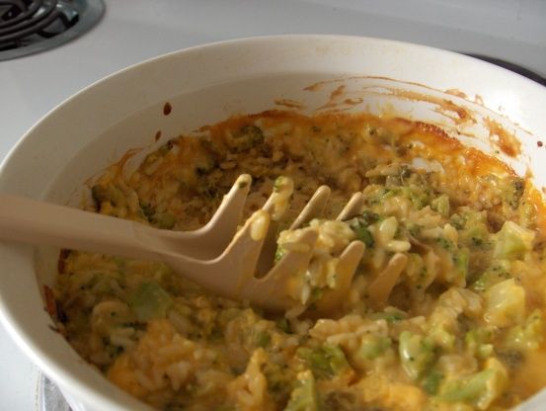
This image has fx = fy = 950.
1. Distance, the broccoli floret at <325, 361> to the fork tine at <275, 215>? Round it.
6 cm
